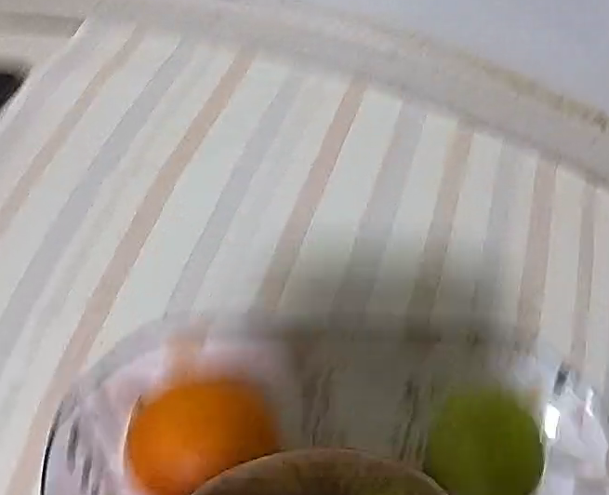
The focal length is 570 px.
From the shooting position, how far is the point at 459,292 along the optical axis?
0.317 metres

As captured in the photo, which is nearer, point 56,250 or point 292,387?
point 292,387

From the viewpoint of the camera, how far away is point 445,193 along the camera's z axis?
354 millimetres

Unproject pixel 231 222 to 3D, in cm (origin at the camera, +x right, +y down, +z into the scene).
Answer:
(-4.0, -1.5, 32.2)

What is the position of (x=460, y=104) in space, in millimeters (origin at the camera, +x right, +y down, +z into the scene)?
(106, -104, 382)

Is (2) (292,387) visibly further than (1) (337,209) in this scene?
No

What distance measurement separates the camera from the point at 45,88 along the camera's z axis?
0.368 meters

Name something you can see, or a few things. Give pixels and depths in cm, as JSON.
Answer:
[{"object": "patterned plate", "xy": [72, 482], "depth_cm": 21.9}]

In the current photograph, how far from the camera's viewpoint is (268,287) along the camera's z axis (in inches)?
11.94

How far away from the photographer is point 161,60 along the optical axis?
1.278 feet

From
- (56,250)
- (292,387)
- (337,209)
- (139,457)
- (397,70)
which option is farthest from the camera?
(397,70)

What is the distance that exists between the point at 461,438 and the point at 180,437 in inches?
4.45

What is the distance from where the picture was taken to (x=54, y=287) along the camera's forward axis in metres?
0.290

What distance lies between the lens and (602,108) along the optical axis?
350 mm

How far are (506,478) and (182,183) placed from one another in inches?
9.34

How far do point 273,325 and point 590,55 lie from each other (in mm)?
262

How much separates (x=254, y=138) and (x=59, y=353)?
17.5cm

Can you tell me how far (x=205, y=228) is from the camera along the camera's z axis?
0.318 metres
